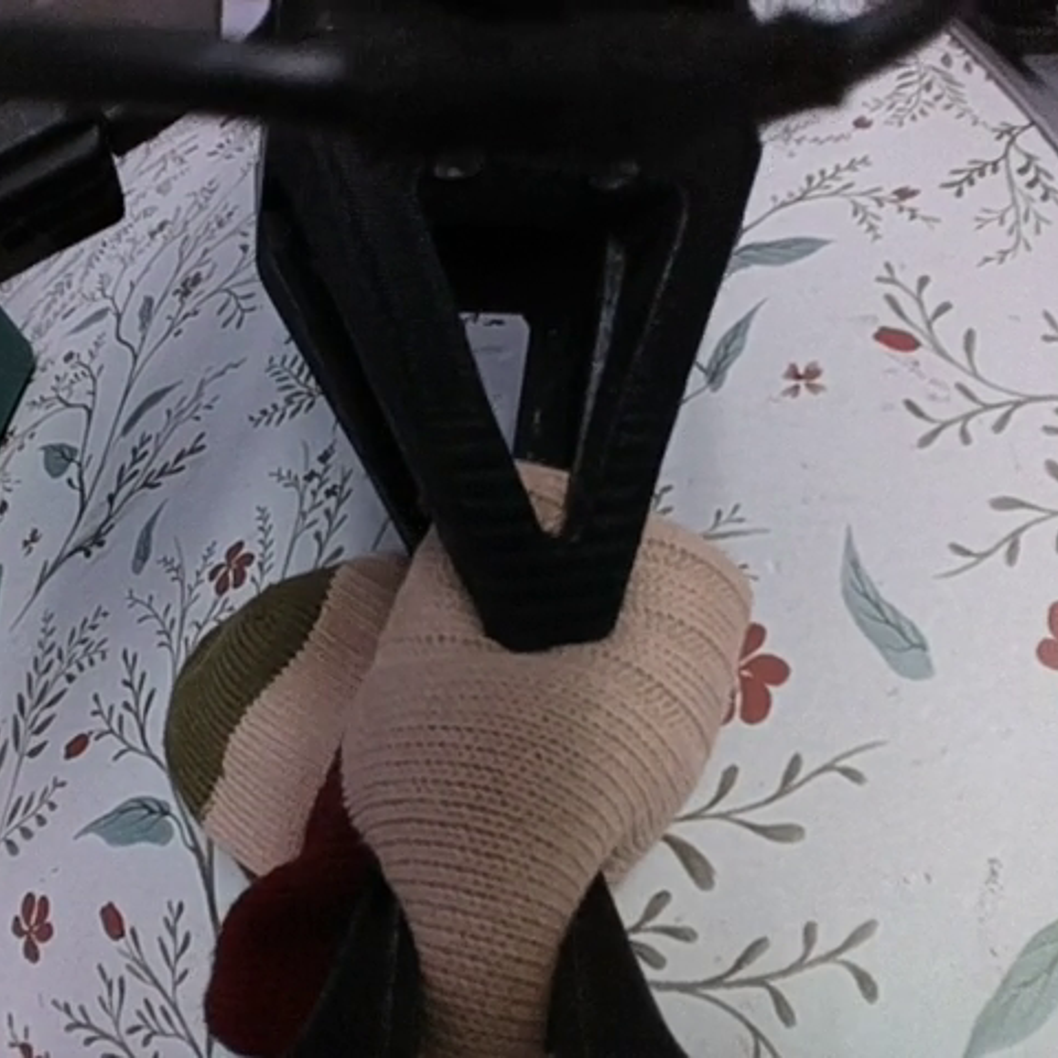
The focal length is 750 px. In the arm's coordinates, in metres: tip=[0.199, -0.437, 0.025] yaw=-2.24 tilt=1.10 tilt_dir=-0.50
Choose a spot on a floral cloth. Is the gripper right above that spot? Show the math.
Floral cloth: at (929, 854)
Going straight down, the gripper lands at: (487, 897)
Gap right in the picture ~ 0.064 m
Gap up in the picture ~ 0.000 m
Picture right, in the arm's axes = (cos(yaw), sin(yaw)) = (cos(-2.24), sin(-2.24)) = (-0.620, -0.784)
Picture up, in the arm's axes = (-sin(yaw), cos(yaw)) = (0.784, -0.620)
Move = gap right * picture right + gap up * picture up = 0.064 * (-0.620, -0.784) + 0.000 * (0.784, -0.620) = (-0.040, -0.050) m
Target = tip + move = (0.199, -0.437) + (-0.040, -0.050) = (0.159, -0.487) m
Length of the move = sqrt((-0.040)**2 + (-0.050)**2) = 0.064 m
Lined up (within 0.02 m)? 0.064 >= 0.02, so no
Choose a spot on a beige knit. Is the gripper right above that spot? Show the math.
Beige knit: at (503, 770)
Going straight down, the gripper lands at: (487, 897)
Gap right in the picture ~ 0.010 m
Gap up in the picture ~ 0.012 m
Picture right, in the arm's axes = (cos(yaw), sin(yaw)) = (cos(-2.24), sin(-2.24)) = (-0.620, -0.784)
Picture up, in the arm's axes = (-sin(yaw), cos(yaw)) = (0.784, -0.620)
Move = gap right * picture right + gap up * picture up = 0.010 * (-0.620, -0.784) + 0.012 * (0.784, -0.620) = (0.003, -0.015) m
Target = tip + move = (0.199, -0.437) + (0.003, -0.015) = (0.202, -0.452) m
Length of the move = sqrt(0.003**2 + (-0.015)**2) = 0.015 m
Lined up (within 0.02 m)? 0.015 < 0.02, so yes
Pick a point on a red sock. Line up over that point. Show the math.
Red sock: at (283, 931)
Going straight down, the gripper lands at: (487, 897)
Gap right in the picture ~ -0.026 m
Gap up in the picture ~ -0.006 m
Picture right, in the arm's axes = (cos(yaw), sin(yaw)) = (cos(-2.24), sin(-2.24)) = (-0.620, -0.784)
Picture up, in the arm's axes = (-sin(yaw), cos(yaw)) = (0.784, -0.620)
Move = gap right * picture right + gap up * picture up = -0.026 * (-0.620, -0.784) + (-0.006) * (0.784, -0.620) = (0.011, 0.024) m
Target = tip + move = (0.199, -0.437) + (0.011, 0.024) = (0.210, -0.413) m
Length of the move = sqrt(0.011**2 + 0.024**2) = 0.026 m
Lined up to begin with (within 0.02 m)? 0.026 >= 0.02, so no
